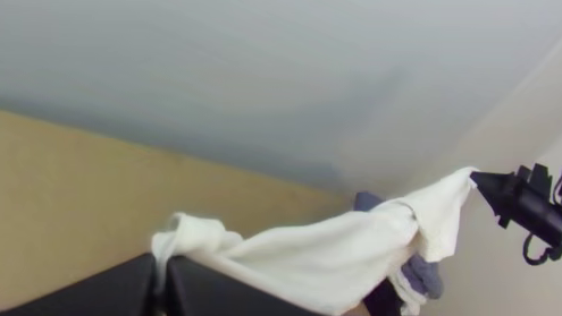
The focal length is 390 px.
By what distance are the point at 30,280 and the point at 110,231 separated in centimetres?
15.0

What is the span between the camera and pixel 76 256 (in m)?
0.465

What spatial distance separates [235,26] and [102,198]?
1.112ft

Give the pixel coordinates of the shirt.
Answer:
[312, 266]

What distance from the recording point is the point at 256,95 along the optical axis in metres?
0.722

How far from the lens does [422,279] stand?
81.0 centimetres

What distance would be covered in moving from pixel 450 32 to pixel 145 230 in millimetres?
726

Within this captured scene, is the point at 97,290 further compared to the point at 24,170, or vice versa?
the point at 24,170

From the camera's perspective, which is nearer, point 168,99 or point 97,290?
point 97,290

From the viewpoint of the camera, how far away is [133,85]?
59.4cm

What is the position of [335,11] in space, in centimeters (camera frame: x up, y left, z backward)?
(24.0, -10.3, -62.7)

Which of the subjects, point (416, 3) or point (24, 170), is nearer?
point (24, 170)

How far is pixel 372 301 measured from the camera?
84.1 cm

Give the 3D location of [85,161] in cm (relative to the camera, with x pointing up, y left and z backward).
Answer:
(-0.5, 30.8, -56.8)

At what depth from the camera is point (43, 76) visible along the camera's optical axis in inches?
19.95

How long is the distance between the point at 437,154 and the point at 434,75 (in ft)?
1.378

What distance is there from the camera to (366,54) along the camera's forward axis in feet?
2.416

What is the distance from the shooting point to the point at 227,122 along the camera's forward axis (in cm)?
75.1
